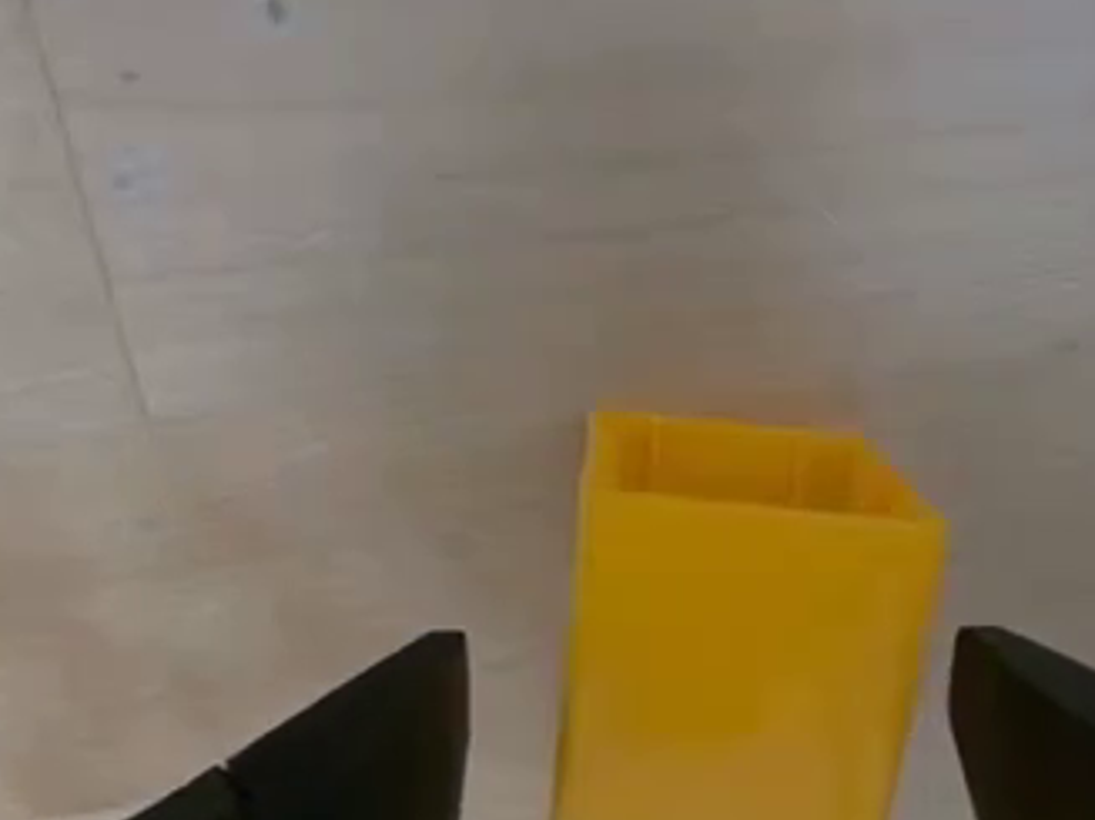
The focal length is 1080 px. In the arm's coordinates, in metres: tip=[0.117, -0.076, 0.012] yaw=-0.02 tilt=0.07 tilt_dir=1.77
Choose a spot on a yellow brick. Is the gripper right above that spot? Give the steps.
Yellow brick: at (748, 697)
Spot straight below the gripper: (705, 668)
Error right in the picture ≈ 0.002 m
Error up in the picture ≈ 0.006 m, ignoring height (the point only appears below the landing spot because of the viewpoint)
Picture right, in the arm's axes = (cos(yaw), sin(yaw)) = (cos(-0.02), sin(-0.02)) = (1.000, -0.020)
Picture up, in the arm's axes = (-sin(yaw), cos(yaw)) = (0.020, 1.000)
Move = error right × picture right + error up × picture up = 0.002 × (1.000, -0.020) + 0.006 × (0.020, 1.000) = (0.002, 0.006) m
New position = tip + move = (0.117, -0.076) + (0.002, 0.006) = (0.119, -0.070) m
Distance to move = √(0.002² + 0.006²) = 0.006 m
Lined up (within 0.02 m)? 0.006 < 0.02, so yes
